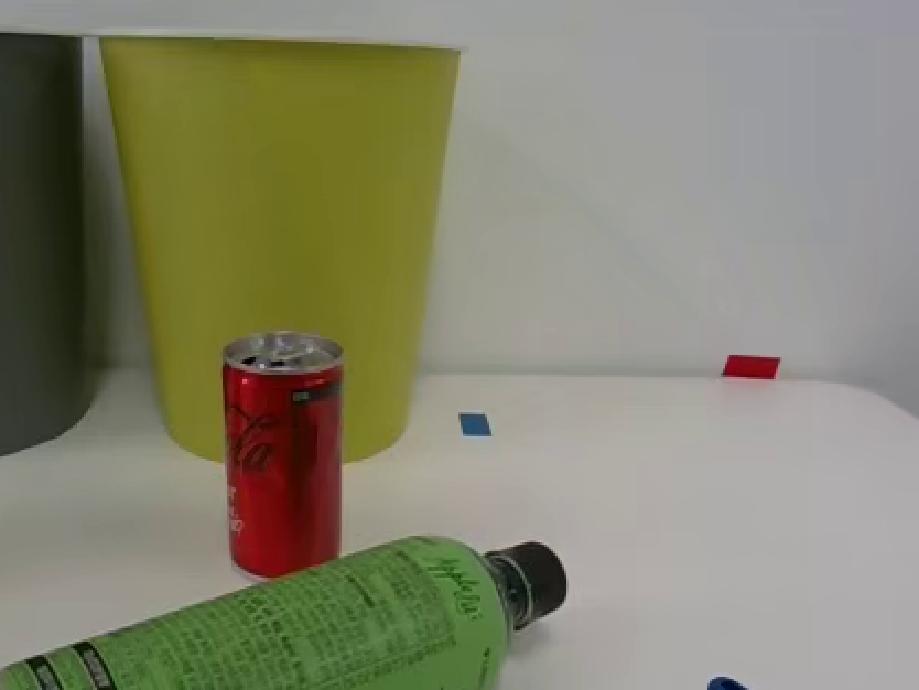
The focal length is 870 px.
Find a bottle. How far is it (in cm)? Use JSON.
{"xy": [280, 684], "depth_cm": 25.4}
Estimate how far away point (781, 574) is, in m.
0.42
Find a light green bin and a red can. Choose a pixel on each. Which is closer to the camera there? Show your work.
Light green bin: at (276, 232), depth ~ 43.5 cm
Red can: at (280, 453), depth ~ 36.4 cm
Comparison: 36.4 < 43.5
Closer: red can
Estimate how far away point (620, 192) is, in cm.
62.4
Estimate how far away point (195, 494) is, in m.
0.47
